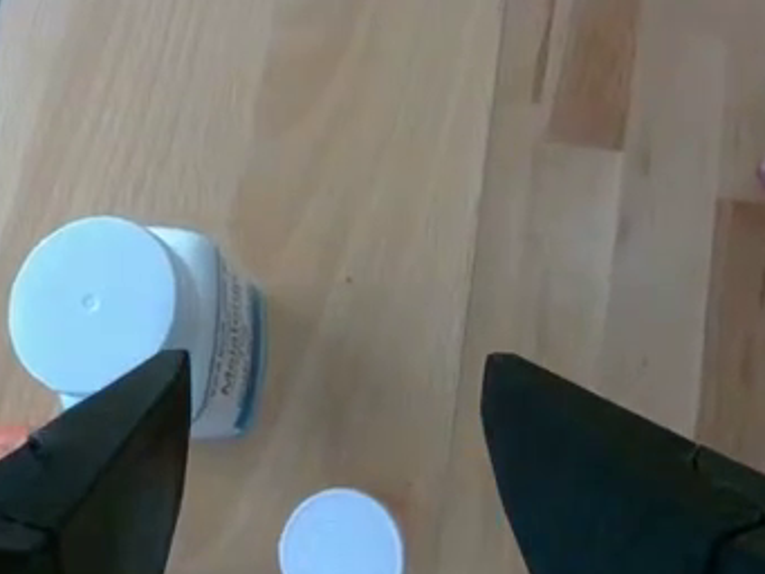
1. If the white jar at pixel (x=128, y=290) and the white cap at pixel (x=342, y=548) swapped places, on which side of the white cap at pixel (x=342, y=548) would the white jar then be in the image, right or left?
right
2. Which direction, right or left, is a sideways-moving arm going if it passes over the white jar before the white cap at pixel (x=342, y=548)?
right
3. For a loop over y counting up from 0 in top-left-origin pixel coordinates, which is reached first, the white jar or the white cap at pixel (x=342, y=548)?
the white jar
